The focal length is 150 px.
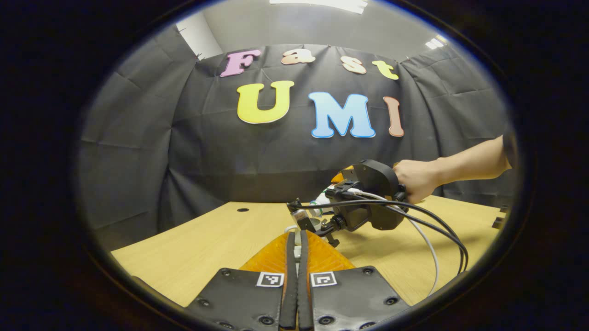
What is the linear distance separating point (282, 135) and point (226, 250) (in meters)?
0.625

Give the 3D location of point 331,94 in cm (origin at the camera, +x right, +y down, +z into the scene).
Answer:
(19.0, -48.2, 74.7)

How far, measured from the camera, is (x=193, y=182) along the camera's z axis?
2.403 ft

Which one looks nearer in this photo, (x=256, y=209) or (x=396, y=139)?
(x=256, y=209)

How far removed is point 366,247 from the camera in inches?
11.72

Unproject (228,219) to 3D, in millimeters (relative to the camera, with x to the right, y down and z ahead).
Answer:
(-276, 226, 511)

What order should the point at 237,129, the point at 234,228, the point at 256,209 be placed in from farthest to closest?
the point at 237,129 → the point at 256,209 → the point at 234,228

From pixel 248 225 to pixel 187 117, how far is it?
80.1 centimetres

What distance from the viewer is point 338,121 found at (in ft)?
2.426

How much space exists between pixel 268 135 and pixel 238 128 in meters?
0.174

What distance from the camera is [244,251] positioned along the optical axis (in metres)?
0.293

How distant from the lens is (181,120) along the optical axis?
67.2 cm

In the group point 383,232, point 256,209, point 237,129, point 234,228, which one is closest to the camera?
point 383,232

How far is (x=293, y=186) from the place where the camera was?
76.0 cm

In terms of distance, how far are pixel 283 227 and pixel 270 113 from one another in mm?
620

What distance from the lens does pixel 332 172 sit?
75.2cm

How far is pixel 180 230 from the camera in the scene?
35.0 cm

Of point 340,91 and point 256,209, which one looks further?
point 340,91

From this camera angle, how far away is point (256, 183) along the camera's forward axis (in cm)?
75.6

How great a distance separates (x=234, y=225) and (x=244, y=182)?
0.337 m

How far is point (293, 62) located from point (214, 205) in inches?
46.31

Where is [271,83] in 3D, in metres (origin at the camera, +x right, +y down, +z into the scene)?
(-0.157, -0.573, 0.744)
